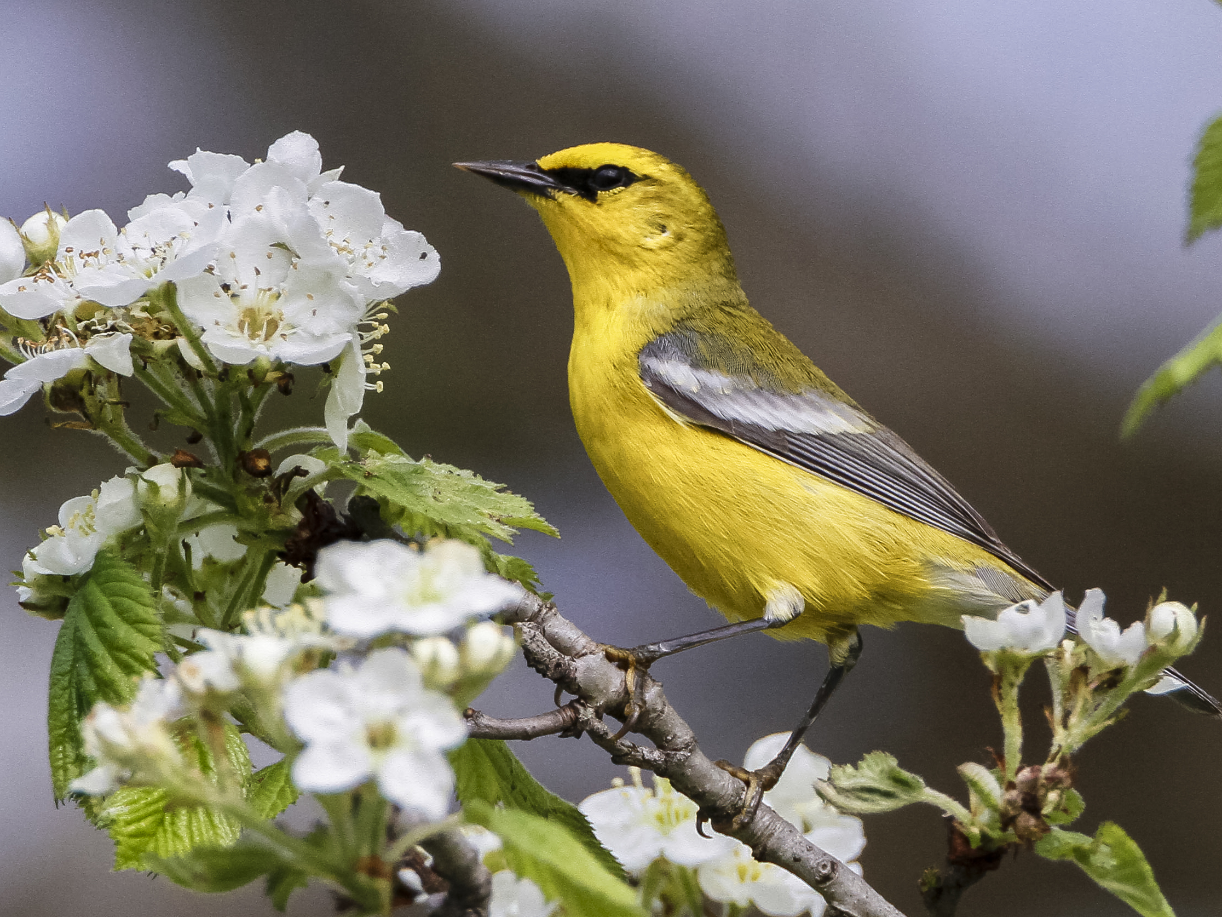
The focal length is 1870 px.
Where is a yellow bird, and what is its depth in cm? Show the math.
Location: (747, 429)
Edges: (516, 165), (1215, 714)
Span in pixels = sqrt((1215 - 516)^2 + (714 - 165)^2) = 889 px
Actual span ≈ 12.6 cm
Depth = focal length * actual span / span in pixels = 1870 * 12.6 / 889 = 26.5 cm
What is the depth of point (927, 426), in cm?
37.5
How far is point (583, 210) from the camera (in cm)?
28.4
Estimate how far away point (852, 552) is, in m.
0.26
